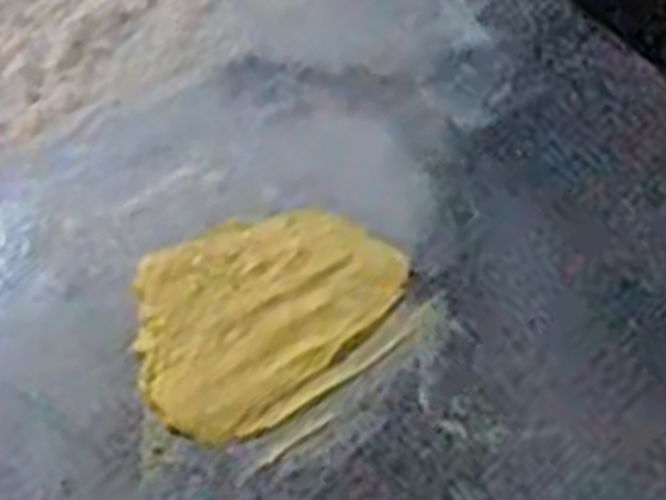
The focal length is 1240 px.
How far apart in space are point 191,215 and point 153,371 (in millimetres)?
91

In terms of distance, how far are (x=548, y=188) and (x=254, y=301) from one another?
0.589 ft

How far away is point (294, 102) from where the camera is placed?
26.63 inches

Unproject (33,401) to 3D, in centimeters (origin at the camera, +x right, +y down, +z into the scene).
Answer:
(-13.5, 6.8, 56.4)

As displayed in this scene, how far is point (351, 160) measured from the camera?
2.157ft

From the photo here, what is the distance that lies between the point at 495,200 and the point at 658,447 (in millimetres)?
154

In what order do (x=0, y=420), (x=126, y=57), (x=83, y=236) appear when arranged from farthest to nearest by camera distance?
1. (x=126, y=57)
2. (x=83, y=236)
3. (x=0, y=420)

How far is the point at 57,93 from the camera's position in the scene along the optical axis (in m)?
0.673

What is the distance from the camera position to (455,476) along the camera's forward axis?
56.8cm

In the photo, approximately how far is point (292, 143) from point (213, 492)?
7.73 inches

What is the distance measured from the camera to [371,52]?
0.705 metres

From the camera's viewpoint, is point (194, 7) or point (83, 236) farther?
point (194, 7)

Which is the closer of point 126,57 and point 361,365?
point 361,365

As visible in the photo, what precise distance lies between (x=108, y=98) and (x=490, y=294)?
229mm

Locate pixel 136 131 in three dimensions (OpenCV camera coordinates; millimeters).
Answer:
(-105, -63, 656)

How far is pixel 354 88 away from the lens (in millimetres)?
688

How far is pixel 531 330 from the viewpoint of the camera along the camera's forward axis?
0.622 m

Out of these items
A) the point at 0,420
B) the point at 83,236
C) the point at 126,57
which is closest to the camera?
the point at 0,420

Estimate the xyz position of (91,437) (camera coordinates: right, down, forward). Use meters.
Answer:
(-0.108, 0.083, 0.559)

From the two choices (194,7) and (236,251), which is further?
(194,7)

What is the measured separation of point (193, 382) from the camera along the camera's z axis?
1.898ft

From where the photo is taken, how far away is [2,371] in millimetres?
572

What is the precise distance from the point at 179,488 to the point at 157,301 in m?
0.093
